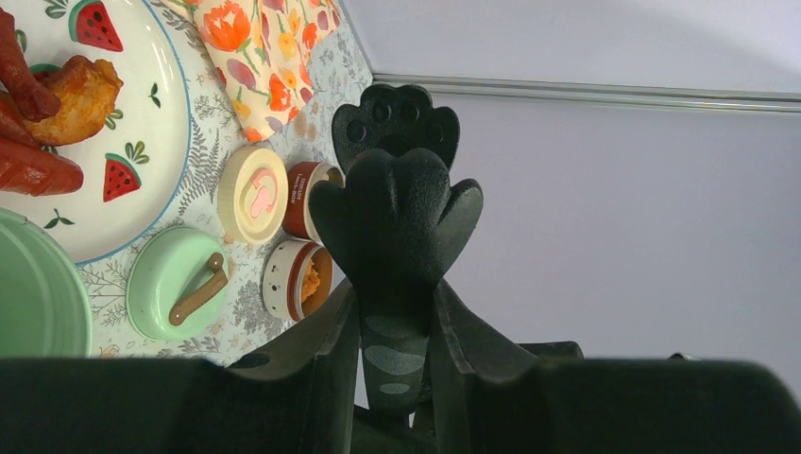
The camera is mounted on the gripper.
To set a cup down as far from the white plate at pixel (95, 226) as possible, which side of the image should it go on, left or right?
right
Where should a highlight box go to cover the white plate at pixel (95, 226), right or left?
left
